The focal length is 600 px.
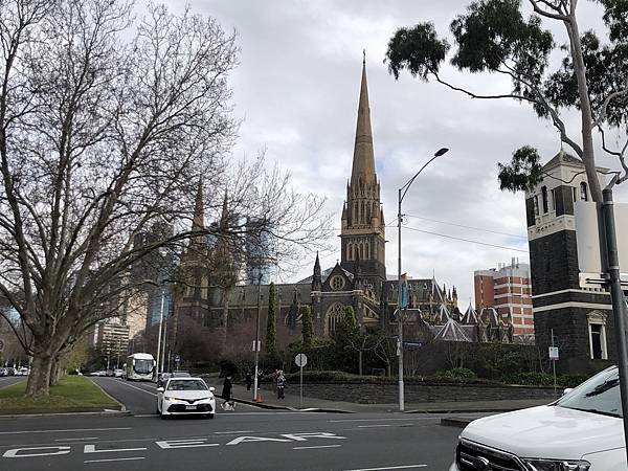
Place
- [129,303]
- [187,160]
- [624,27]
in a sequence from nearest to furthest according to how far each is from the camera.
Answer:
[624,27], [187,160], [129,303]

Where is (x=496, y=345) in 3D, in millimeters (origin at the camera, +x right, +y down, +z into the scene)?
(13294, 8038, 43312)

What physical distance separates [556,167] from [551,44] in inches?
1404

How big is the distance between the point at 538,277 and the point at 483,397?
22.0 m

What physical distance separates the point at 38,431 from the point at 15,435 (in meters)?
1.29

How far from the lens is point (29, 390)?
24.5 meters

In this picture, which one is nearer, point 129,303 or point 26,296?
point 26,296

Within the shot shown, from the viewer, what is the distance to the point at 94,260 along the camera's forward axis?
2766 cm

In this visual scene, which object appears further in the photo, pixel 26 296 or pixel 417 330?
pixel 417 330

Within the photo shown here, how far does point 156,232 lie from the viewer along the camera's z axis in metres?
24.5

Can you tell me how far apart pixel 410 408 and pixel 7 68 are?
22248 mm

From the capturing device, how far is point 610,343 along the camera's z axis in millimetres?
48438

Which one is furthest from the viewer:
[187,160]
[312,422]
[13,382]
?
[13,382]

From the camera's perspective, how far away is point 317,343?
55812mm

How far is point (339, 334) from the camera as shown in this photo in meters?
45.9

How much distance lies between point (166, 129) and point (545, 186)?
37824mm

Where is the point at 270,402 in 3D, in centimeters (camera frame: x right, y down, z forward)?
(-232, 892, 3178)

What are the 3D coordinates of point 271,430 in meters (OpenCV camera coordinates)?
(-1.11, 5.11, 15.57)

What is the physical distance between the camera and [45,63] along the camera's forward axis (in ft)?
70.0

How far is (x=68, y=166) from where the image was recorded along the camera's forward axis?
918 inches

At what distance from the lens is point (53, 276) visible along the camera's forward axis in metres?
25.7

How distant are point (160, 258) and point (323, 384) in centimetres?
1432

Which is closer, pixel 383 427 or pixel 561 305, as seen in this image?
pixel 383 427
